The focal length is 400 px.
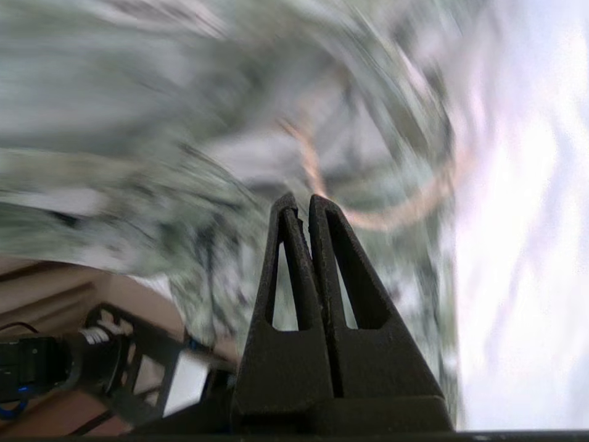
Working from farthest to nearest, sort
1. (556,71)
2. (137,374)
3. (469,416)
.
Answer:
(137,374)
(469,416)
(556,71)

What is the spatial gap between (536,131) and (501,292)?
131 mm

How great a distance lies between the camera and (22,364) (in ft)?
1.51

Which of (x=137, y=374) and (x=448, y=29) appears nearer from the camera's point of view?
(x=448, y=29)

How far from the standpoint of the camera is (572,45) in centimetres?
27.1

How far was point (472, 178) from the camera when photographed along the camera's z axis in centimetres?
32.5

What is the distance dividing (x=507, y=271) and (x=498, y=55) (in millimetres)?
168

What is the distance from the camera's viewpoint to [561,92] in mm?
281

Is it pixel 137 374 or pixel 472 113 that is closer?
pixel 472 113

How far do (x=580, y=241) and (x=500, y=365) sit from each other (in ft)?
0.42

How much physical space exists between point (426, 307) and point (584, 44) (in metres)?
0.23

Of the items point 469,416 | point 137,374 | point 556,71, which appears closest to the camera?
point 556,71

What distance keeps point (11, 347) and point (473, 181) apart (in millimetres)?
539

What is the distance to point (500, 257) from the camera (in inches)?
12.85

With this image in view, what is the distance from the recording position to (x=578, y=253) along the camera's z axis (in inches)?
11.82

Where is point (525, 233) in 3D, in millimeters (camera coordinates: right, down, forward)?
(179, 10, 313)

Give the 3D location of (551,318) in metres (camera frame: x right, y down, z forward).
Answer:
(0.205, 0.078, 0.322)

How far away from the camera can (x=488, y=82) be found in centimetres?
30.5

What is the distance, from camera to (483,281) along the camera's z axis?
1.104 ft

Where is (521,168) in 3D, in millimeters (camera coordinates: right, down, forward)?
(172, -40, 305)

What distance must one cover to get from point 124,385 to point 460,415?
47.3cm

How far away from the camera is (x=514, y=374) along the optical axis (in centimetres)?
34.7

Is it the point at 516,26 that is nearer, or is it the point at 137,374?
the point at 516,26
